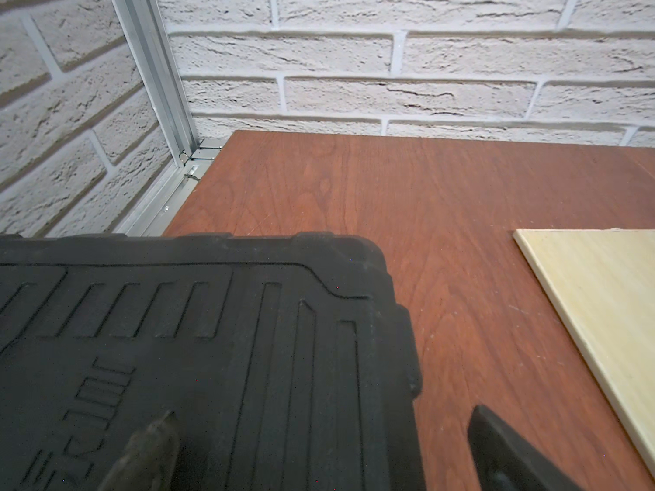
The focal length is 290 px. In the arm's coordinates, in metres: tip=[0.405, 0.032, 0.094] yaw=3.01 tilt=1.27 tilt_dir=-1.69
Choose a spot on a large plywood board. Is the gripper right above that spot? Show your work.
Large plywood board: pixel (649, 292)
Spot straight below the gripper: (328, 424)
Error right in the picture ≈ 0.244 m
Error up in the picture ≈ 0.107 m
Picture right, in the arm's axes = (cos(yaw), sin(yaw)) = (cos(3.01), sin(3.01)) = (-0.991, 0.131)
Picture up, in the arm's axes = (-sin(yaw), cos(yaw)) = (-0.131, -0.991)
Move = error right × picture right + error up × picture up = 0.244 × (-0.991, 0.131) + 0.107 × (-0.131, -0.991) = (-0.256, -0.074) m
Target = tip + move = (0.405, 0.032) + (-0.256, -0.074) = (0.149, -0.042) m
Length of the move = √((-0.256)² + (-0.074)²) = 0.266 m
Lined up (within 0.02 m)? 0.266 ≥ 0.02, so no
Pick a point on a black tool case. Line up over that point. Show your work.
Black tool case: pixel (72, 336)
Spot straight below the gripper: (328, 424)
Error right in the picture ≈ -0.112 m
Error up in the picture ≈ 0.035 m
Picture right, in the arm's axes = (cos(yaw), sin(yaw)) = (cos(3.01), sin(3.01)) = (-0.991, 0.131)
Picture up, in the arm's axes = (-sin(yaw), cos(yaw)) = (-0.131, -0.991)
Move = error right × picture right + error up × picture up = -0.112 × (-0.991, 0.131) + 0.035 × (-0.131, -0.991) = (0.106, -0.049) m
Target = tip + move = (0.405, 0.032) + (0.106, -0.049) = (0.511, -0.017) m
Length of the move = √(0.106² + (-0.049)²) = 0.117 m
Lined up before the move (within 0.02 m)? 0.117 ≥ 0.02, so no
